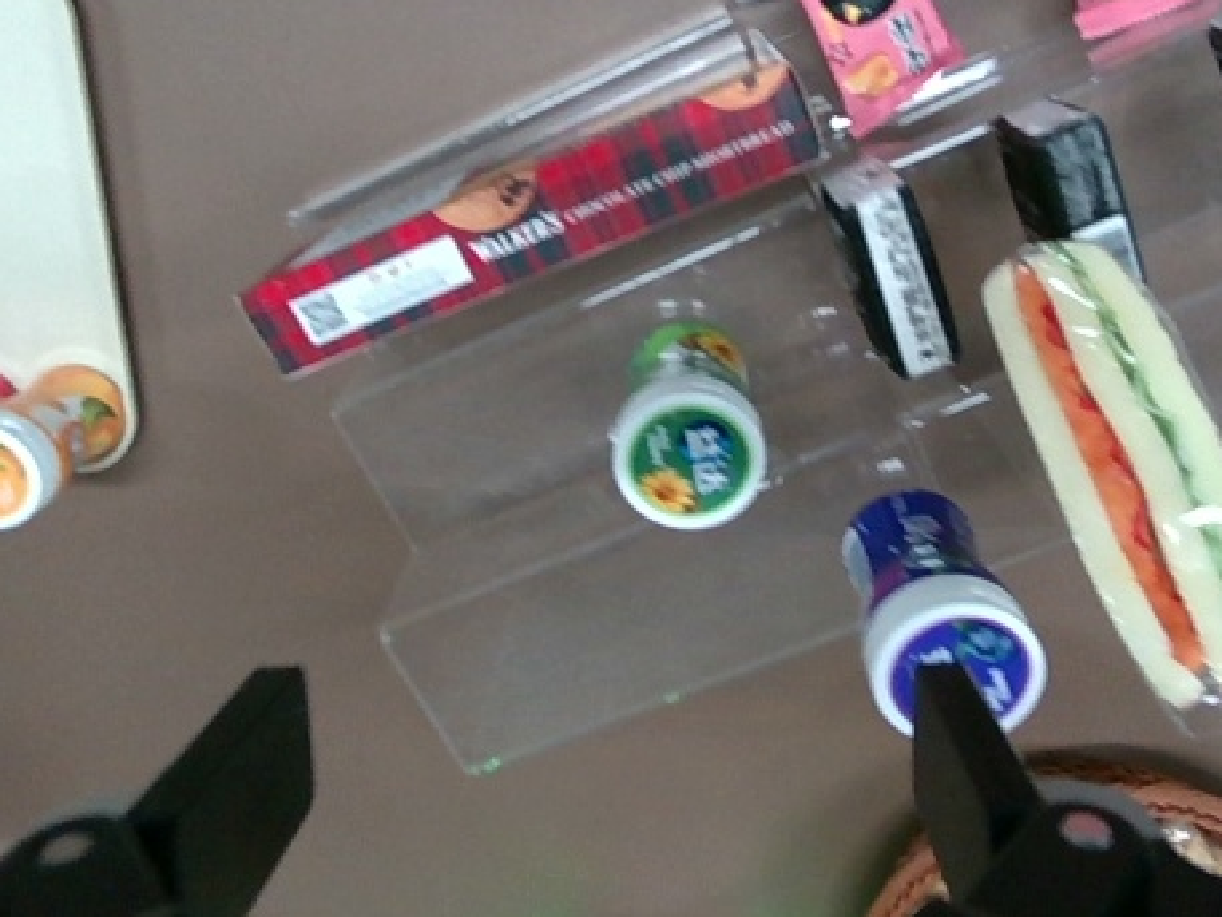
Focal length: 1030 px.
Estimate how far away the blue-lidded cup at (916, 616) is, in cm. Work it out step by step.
Real size: about 4.8 cm
Edges: (861, 627), (1011, 599)
Size in the image = sqrt((1011 - 861)^2 + (627 - 599)^2) = 153 px
Depth = focal length * real size / size in the image = 1030 * 4.8 / 153 = 32.3 cm
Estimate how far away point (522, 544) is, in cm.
53.6
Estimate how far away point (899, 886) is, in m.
0.585
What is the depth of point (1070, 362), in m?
0.337
